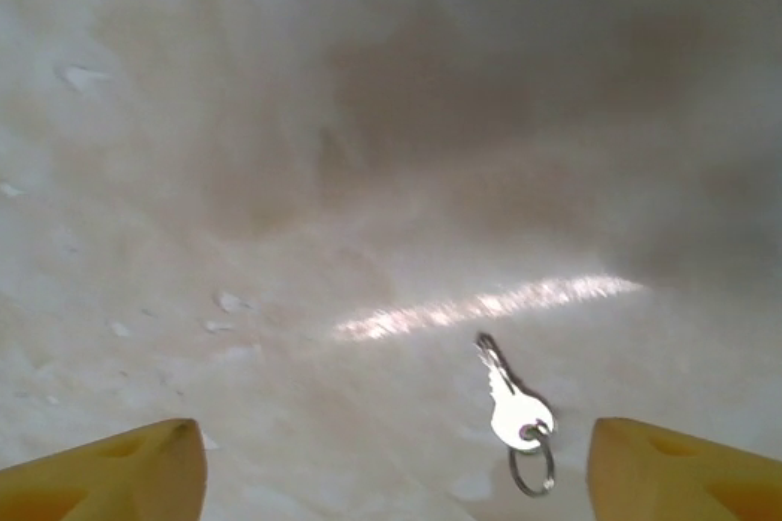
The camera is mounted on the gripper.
The forward offset of the key from the gripper's fingertips along the approach axis is 39 mm.
To line the gripper up with the key, it needs to move 29 mm right.
